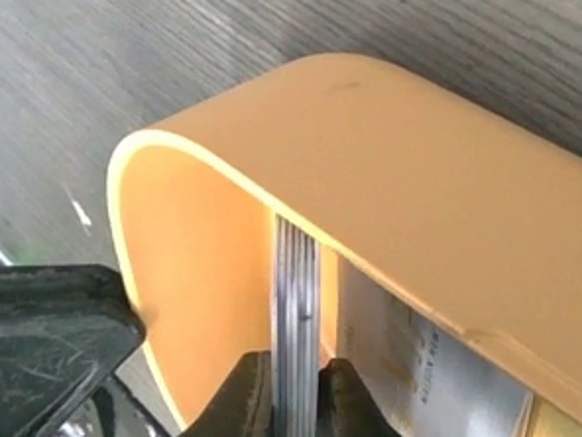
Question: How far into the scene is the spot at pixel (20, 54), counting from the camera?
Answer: Around 0.284 m.

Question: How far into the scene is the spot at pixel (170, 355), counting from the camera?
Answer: Around 0.179 m.

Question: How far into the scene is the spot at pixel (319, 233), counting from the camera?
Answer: Around 0.107 m.

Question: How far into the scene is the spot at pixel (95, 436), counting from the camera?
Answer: Around 0.430 m.

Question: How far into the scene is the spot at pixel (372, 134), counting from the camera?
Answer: Around 0.123 m.

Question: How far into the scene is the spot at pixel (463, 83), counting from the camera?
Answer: Around 0.135 m.

